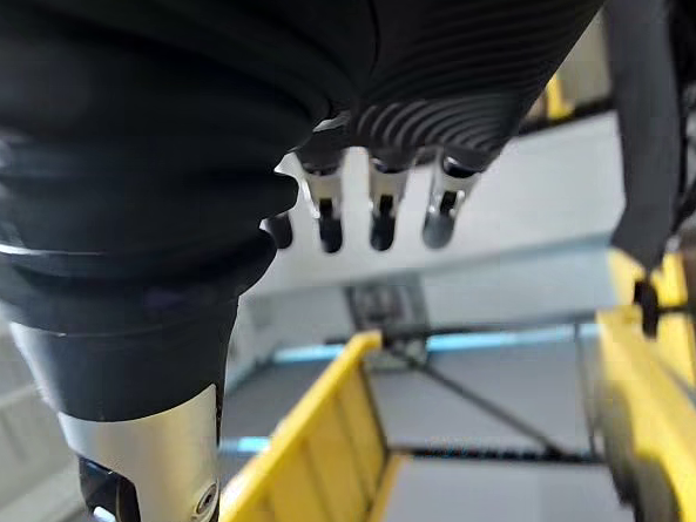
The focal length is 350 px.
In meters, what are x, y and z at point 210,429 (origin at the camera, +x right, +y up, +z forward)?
(-0.028, -0.035, 0.071)

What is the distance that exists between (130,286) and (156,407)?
2.4 cm

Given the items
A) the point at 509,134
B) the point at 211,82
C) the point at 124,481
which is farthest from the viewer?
the point at 509,134

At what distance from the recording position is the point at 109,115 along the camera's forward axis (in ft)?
0.12

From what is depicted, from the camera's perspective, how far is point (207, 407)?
0.221ft

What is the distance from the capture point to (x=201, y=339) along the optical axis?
0.195ft

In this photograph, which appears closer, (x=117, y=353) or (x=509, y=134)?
(x=117, y=353)

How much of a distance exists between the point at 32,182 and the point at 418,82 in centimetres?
5.7

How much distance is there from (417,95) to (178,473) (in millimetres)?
83

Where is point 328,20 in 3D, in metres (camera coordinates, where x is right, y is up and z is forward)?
(-0.003, 0.031, 0.047)

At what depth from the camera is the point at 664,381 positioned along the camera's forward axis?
60.2 cm

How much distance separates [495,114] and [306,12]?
40mm

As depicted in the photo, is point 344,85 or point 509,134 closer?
point 344,85

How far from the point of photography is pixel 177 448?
0.209 feet

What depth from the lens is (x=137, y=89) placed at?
0.04 m

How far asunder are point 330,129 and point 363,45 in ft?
0.08

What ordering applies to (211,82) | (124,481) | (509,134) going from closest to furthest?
(211,82)
(124,481)
(509,134)

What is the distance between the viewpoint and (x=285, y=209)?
0.219 feet

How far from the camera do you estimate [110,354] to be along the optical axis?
0.176 ft

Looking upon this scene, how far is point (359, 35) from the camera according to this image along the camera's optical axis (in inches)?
2.03

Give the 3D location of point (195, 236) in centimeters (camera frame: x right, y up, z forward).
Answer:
(-2.1, 0.3, 5.0)

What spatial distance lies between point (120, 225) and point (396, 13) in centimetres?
4.6
